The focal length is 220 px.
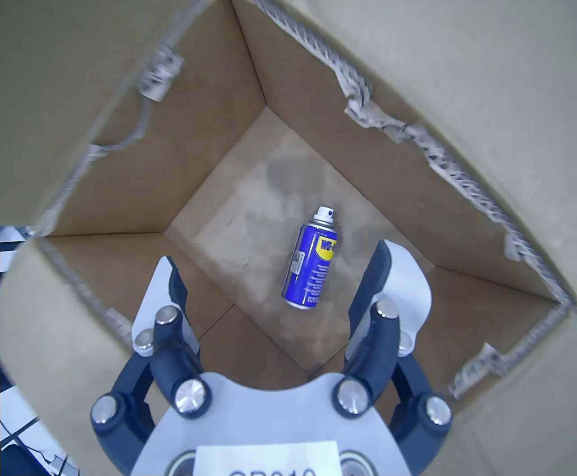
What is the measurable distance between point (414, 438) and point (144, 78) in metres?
0.230

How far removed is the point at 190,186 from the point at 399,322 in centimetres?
27.8

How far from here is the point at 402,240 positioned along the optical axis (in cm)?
26.3

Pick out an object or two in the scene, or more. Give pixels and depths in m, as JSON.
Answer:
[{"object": "blue spray can", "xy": [311, 260], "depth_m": 0.235}]

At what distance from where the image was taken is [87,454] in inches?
6.05

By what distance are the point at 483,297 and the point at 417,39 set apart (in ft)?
0.642

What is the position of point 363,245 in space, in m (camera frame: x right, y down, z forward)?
(0.102, 0.014, 0.269)

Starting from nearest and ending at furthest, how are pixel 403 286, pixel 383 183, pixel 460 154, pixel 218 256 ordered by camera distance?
pixel 403 286
pixel 460 154
pixel 383 183
pixel 218 256

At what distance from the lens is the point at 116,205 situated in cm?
20.9

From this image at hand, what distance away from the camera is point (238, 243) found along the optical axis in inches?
11.41

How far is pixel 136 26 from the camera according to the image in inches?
4.76

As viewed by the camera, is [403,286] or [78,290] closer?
[403,286]

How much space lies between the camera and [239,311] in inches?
11.40

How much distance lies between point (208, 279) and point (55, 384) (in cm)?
17.1

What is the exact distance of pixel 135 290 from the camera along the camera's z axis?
0.200 metres

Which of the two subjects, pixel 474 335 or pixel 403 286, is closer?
pixel 403 286

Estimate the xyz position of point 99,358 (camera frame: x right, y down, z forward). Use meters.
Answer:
(-0.131, 0.089, 0.152)

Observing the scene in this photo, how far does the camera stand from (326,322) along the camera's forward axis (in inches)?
11.10
